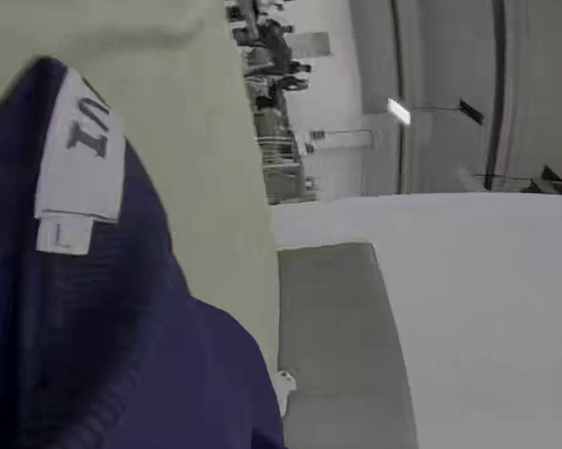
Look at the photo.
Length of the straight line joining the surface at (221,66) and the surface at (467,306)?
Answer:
41.8 inches
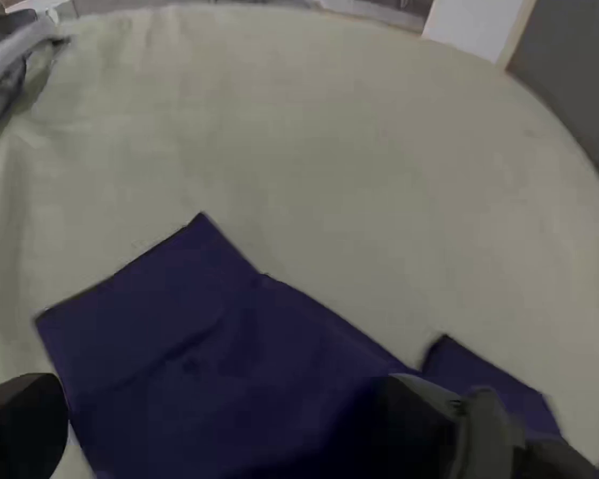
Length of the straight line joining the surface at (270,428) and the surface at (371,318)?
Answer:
2.7 inches
